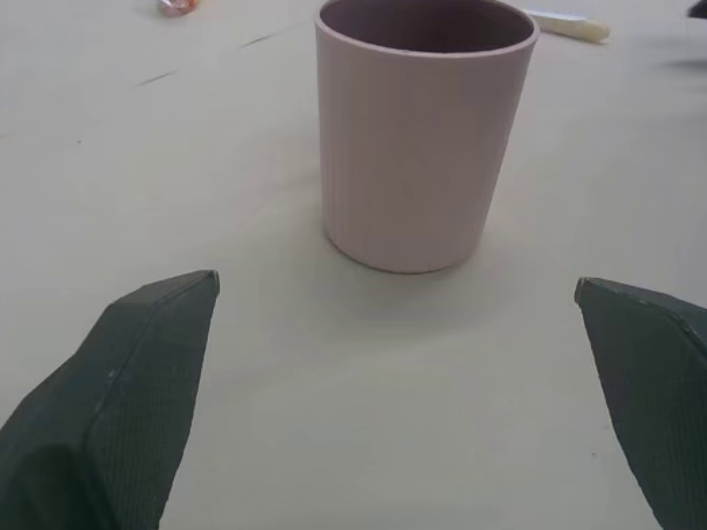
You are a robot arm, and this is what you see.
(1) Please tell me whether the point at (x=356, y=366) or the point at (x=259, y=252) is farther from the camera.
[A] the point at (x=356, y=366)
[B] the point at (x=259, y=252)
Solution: B
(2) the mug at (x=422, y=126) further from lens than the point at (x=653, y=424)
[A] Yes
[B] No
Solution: A
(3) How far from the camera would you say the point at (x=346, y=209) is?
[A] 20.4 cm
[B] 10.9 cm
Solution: A
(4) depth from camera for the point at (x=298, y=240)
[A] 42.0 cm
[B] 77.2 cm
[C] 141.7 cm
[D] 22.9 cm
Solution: D
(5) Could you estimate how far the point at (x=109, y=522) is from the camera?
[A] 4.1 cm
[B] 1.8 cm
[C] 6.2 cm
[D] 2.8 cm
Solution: C
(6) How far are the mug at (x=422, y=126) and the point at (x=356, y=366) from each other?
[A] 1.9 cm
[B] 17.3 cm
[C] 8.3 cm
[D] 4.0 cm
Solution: C
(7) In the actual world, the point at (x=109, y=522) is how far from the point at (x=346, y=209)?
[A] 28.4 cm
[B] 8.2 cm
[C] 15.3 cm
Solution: C
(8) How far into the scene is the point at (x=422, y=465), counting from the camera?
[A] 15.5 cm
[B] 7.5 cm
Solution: A
